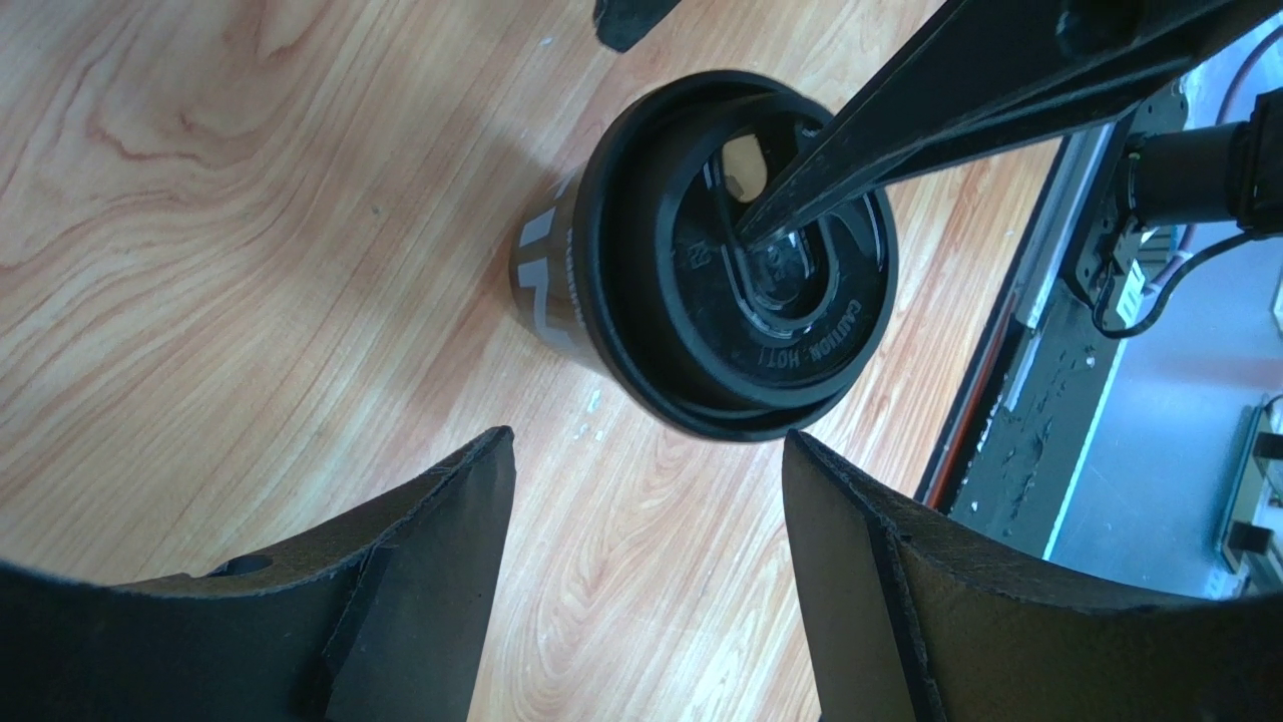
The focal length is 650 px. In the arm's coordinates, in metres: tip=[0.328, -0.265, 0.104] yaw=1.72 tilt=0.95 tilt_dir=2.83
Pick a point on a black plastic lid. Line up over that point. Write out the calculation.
Black plastic lid: at (783, 353)
Going straight down, the gripper lands at: (507, 405)
Offset right in the image ≈ 0.027 m
Offset up in the image ≈ 0.022 m
Image right, in the arm's axes = (cos(yaw), sin(yaw)) = (cos(1.72), sin(1.72)) = (-0.149, 0.989)
Image up, in the arm's axes = (-sin(yaw), cos(yaw)) = (-0.989, -0.149)
Move = offset right × image right + offset up × image up = 0.027 × (-0.149, 0.989) + 0.022 × (-0.989, -0.149) = (-0.026, 0.023) m
Target = tip + move = (0.328, -0.265) + (-0.026, 0.023) = (0.302, -0.242) m
Length of the move = √((-0.026)² + 0.023²) = 0.035 m
Already lined up (within 0.02 m)? 0.035 ≥ 0.02, so no
